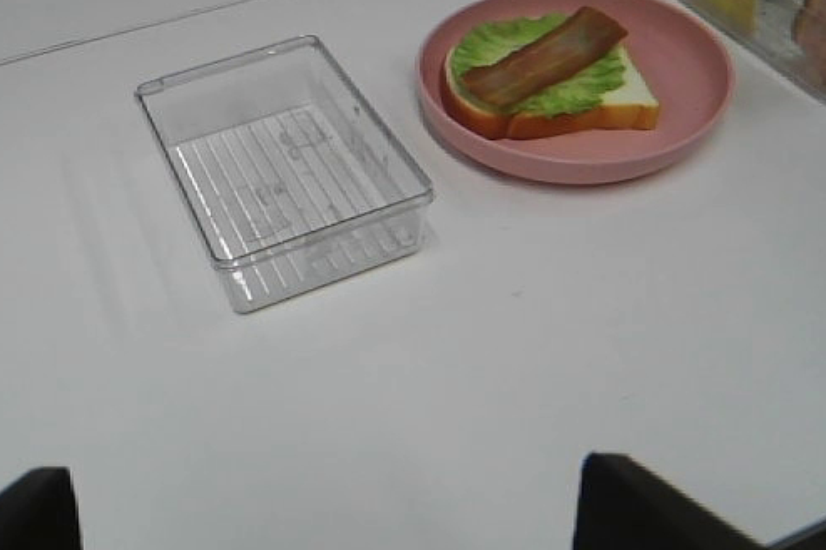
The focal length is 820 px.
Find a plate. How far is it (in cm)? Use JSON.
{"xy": [679, 54], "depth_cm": 58.9}
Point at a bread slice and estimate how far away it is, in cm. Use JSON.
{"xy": [627, 107], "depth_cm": 54.5}
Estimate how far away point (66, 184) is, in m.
0.568
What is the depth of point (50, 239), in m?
0.532
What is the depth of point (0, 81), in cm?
65.8
